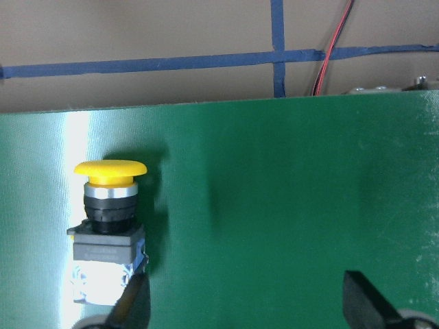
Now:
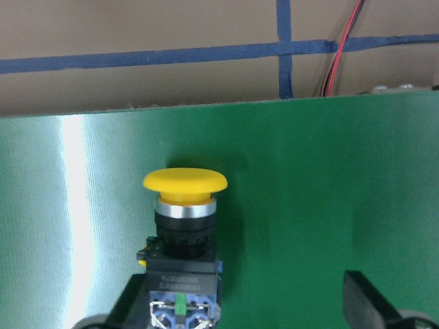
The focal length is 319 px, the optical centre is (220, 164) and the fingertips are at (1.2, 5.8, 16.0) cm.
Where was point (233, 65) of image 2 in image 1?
[233, 71]
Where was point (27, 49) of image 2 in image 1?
[52, 55]
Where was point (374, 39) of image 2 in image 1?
[358, 49]
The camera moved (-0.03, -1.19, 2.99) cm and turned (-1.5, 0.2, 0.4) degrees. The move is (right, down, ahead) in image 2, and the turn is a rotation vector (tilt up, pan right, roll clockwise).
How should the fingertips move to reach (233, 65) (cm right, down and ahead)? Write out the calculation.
Same point in image 1: (233, 71)
Lens distortion: small
With the camera's turn undone = (233, 71) rotated by (1.5, -0.2, -0.4) degrees = (231, 62)
Parallax in y = 62 − 65 = -3 px, too small to triangulate
Depth ≈ 23.7 cm
Right of the camera = (x − centre x) × depth / focal length = (233 − 220) × 23.7 / 319 = 1.0 cm
Down from the camera = (y − centre y) × depth / focal length = (65 − 164) × 23.7 / 319 = -7.4 cm
Offset = (right, down, depth) − fingertips = (1.0, -7.4, 23.7) − (1.2, 5.8, 16.0) = (-0.2, -13.2, 7.7) cm
Would closing now pinch that exact spot? no
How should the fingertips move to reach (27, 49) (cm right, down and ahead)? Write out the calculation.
Same point in image 1: (52, 55)
Lens distortion: small
With the camera's turn undone = (52, 55) rotated by (1.5, -0.2, -0.4) degrees = (48, 47)
Parallax in x = 48 − 27 = 21 px
Pixels from centre = 48 − 220 = -172 px
Depth = (focal length × move right − pixels from centre × move ahead) / parallax = (319 × (-0.03) − (-172) × 2.99) / 21 = (-9.57 − (-514.28)) / 21 = 504.71 / 21 = 24.0 cm
Right of the camera ≈ -14.7 cm
Down from the camera ≈ -8.8 cm
Offset = (right, down, depth) − fingertips = (-14.7, -8.8, 24.0) − (1.2, 5.8, 16.0) = (-15.9, -14.6, 8.0) cm
Would closing now pinch that exact spot? no
